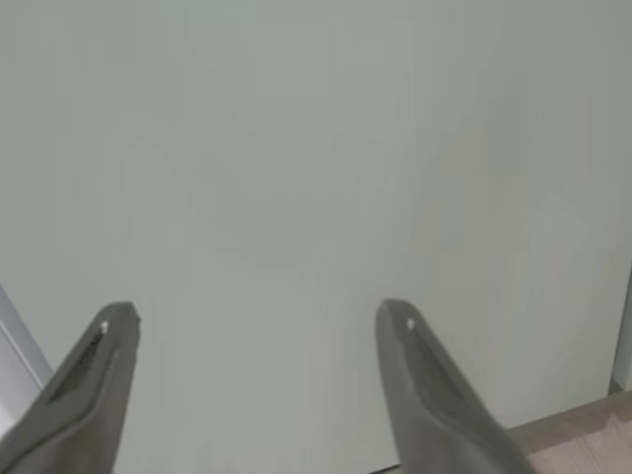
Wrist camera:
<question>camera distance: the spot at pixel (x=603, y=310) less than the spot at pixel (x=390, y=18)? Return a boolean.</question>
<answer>False</answer>
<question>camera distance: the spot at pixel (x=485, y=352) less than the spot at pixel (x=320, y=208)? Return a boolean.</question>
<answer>False</answer>
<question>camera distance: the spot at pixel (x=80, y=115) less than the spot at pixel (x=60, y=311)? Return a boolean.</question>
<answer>True</answer>
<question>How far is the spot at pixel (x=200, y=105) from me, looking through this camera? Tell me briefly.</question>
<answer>Close to 31.8 centimeters.</answer>
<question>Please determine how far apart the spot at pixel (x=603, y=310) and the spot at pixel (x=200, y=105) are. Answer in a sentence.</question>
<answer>My estimate is 36.7 centimeters.</answer>
